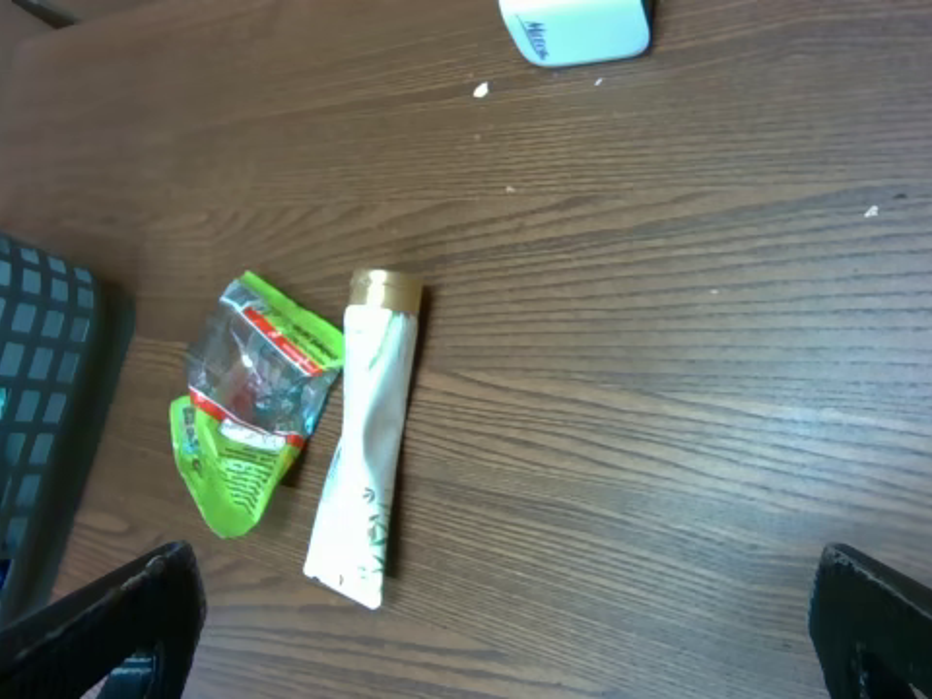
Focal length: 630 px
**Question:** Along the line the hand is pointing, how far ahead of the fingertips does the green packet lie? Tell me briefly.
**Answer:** 34.0 cm from the fingertips.

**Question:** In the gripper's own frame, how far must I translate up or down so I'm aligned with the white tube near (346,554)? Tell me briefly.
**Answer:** Shift 21.6 cm down.

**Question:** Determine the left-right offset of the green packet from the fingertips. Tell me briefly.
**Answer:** Approximately 17.6 cm left.

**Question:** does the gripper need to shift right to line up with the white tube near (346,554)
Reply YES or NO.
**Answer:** NO

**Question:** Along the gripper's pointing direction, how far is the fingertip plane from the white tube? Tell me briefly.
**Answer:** It's 23.8 cm.

